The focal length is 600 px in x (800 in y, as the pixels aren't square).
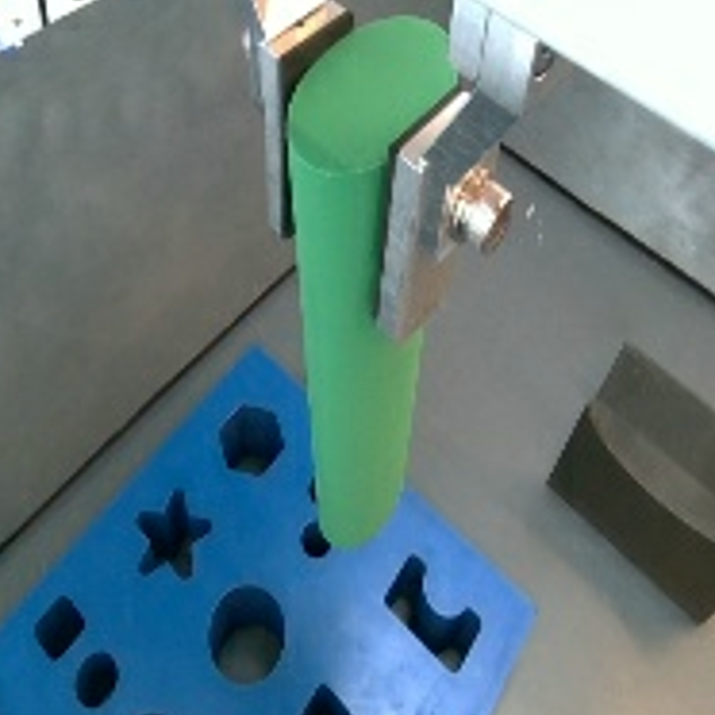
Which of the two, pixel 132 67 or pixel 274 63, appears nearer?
pixel 274 63

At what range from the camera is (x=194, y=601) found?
337mm

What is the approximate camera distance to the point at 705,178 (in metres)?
0.56

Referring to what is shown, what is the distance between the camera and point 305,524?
1.202 ft

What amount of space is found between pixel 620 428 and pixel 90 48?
1.461 feet

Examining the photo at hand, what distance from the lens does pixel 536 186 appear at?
62.2cm

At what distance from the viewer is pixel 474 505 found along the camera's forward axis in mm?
442

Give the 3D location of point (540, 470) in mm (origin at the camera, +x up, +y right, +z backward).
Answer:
(-64, 136, -461)

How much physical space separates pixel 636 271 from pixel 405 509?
328mm

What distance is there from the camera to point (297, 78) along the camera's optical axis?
0.430 feet

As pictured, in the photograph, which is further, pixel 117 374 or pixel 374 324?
pixel 117 374

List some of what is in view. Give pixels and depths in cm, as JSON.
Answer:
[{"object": "green rod", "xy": [355, 301], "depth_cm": 14.2}, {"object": "blue block", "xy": [121, 705], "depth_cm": 30.6}]

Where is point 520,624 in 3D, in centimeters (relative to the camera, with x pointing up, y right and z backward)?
(-11.6, 9.4, -35.1)

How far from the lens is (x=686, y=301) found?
560 mm

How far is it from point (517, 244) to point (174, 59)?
32.7 centimetres

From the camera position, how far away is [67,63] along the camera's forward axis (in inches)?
15.69

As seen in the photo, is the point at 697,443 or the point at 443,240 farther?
the point at 697,443

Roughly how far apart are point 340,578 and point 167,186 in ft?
0.84
